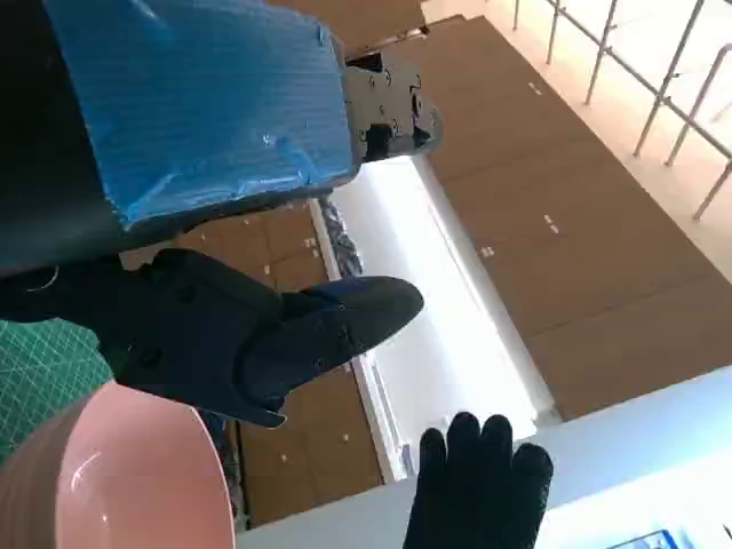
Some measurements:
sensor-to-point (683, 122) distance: 2.62 m.
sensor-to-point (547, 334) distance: 1.81 m.
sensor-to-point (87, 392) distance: 0.40 m.
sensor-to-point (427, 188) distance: 2.59 m.
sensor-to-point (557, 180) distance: 2.23 m.
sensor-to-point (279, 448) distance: 1.82 m.
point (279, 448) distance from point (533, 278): 1.30 m.
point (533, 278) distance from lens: 1.97 m.
